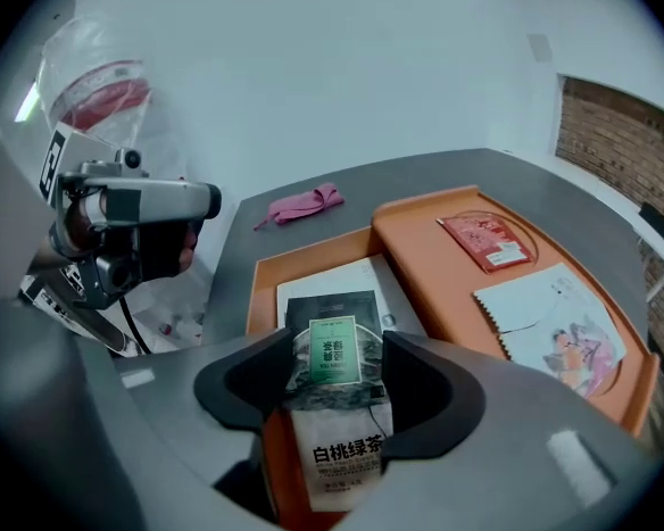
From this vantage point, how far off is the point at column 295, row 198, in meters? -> 0.352 meters
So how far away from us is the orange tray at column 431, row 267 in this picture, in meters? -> 0.101 meters
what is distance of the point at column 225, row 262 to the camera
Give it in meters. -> 0.284 meters
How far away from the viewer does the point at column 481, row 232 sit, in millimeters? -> 109 millimeters
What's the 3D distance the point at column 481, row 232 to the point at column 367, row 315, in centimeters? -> 11.7 centimeters
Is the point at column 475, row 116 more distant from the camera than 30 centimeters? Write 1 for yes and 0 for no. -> 1
